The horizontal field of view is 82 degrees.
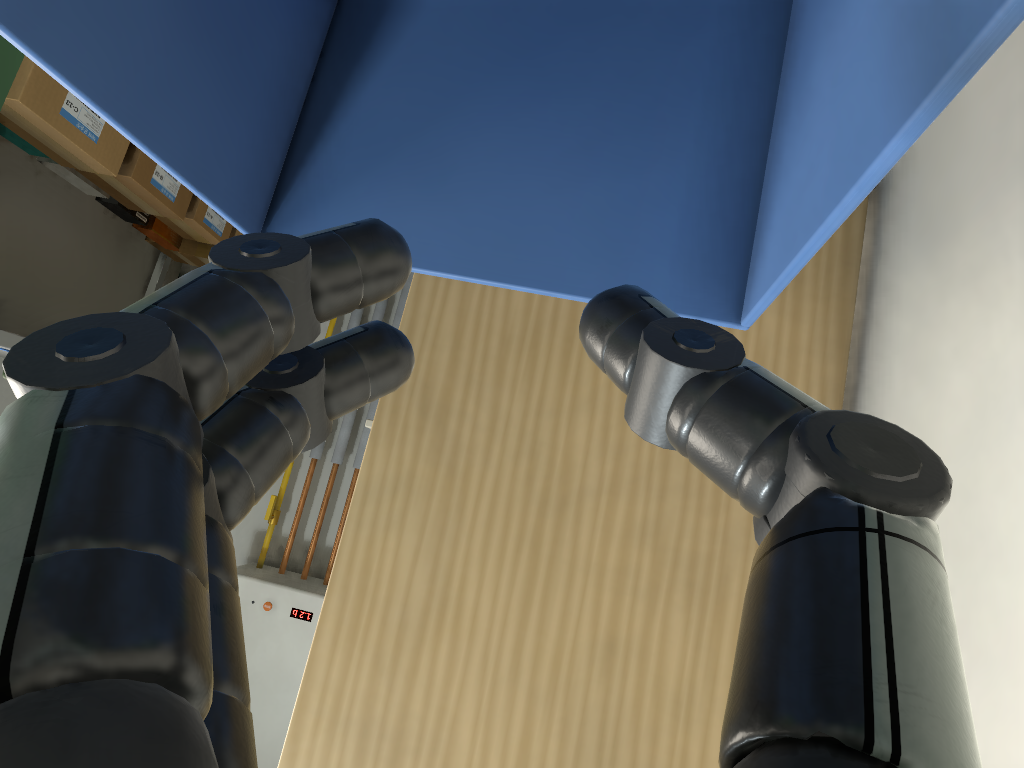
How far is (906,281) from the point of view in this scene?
41.9 cm

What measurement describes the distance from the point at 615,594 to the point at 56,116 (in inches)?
55.22

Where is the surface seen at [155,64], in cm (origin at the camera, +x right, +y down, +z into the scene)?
(-16.1, -14.4, 26.6)

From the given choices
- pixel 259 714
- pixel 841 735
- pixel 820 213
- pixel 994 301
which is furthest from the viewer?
pixel 259 714

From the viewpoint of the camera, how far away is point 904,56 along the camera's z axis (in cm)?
16.3

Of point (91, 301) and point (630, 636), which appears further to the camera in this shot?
point (91, 301)

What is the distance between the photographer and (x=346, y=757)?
1.345 feet

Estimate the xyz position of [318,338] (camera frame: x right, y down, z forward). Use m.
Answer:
(-0.741, -0.174, 2.254)

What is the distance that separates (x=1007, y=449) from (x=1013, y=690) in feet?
0.365

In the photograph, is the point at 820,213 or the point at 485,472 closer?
the point at 820,213

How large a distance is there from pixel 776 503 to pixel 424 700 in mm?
399

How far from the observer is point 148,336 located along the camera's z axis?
0.074m

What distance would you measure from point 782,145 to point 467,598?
0.350 meters

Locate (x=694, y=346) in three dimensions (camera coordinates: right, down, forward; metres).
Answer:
(0.032, -0.007, 0.103)

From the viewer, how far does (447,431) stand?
45.2 cm

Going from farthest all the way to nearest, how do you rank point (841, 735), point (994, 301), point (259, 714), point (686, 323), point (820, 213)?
point (259, 714) > point (994, 301) > point (820, 213) > point (686, 323) > point (841, 735)

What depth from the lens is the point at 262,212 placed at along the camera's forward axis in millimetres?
361

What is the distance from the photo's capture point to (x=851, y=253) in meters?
0.469

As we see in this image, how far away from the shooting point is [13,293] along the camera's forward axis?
5.456ft

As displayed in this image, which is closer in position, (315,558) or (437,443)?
(437,443)

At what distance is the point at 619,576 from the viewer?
16.82 inches

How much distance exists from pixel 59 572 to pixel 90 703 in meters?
0.011

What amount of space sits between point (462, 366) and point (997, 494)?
33.5 centimetres
